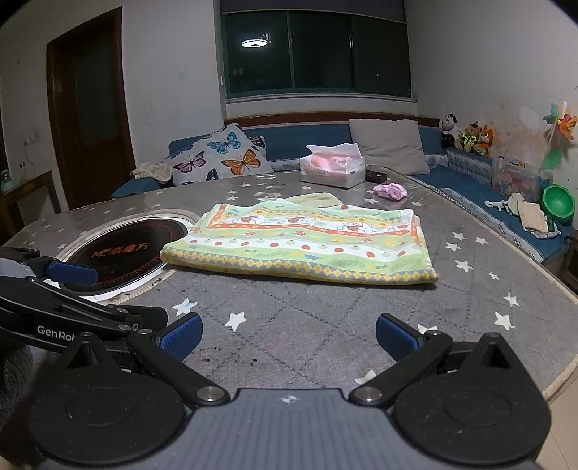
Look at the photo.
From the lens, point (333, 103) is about 234.2 cm away.
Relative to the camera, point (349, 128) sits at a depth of 190.1 cm.
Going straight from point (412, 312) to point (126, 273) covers 34.6 cm.
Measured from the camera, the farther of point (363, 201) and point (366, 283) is point (363, 201).
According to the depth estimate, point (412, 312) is 22.1 cm from the camera.
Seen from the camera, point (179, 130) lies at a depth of 185.9 cm.
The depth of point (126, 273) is 31.5 cm.
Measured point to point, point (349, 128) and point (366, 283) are 195.1 cm apart.
